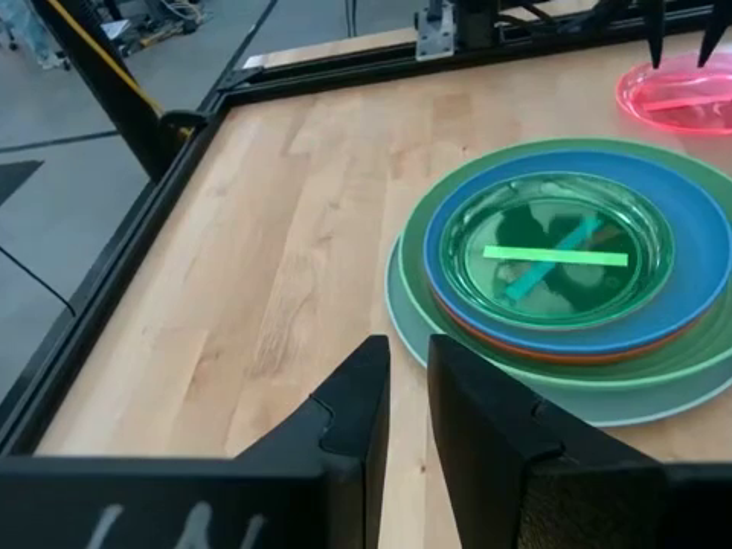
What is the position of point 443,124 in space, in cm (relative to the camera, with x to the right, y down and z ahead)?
(8.9, -17.5, 57.6)

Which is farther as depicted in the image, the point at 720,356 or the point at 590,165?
the point at 590,165

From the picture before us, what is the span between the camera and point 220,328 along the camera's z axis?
42.1cm

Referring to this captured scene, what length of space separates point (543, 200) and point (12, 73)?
5.545 m

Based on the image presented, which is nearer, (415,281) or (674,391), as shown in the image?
(674,391)

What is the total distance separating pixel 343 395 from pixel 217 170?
1.930 ft

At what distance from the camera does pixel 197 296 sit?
457 mm

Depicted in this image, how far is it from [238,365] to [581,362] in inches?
9.72

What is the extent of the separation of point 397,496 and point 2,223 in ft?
9.850

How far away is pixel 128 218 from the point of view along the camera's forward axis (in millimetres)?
2301

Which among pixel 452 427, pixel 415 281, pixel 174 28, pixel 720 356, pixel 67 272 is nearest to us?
pixel 452 427

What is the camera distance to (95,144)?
2994 mm

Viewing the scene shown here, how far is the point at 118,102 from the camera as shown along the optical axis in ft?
4.885

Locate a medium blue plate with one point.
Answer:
(690, 250)

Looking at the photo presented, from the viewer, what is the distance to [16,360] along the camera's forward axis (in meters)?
1.801

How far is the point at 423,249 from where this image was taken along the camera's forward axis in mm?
365

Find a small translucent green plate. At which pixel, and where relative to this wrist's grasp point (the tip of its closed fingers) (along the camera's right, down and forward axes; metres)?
[552, 243], offset (0.133, -0.044, 0.267)

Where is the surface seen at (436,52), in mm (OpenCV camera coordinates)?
(96, -300, 669)

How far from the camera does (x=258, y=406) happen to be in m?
0.352

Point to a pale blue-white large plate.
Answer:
[581,410]
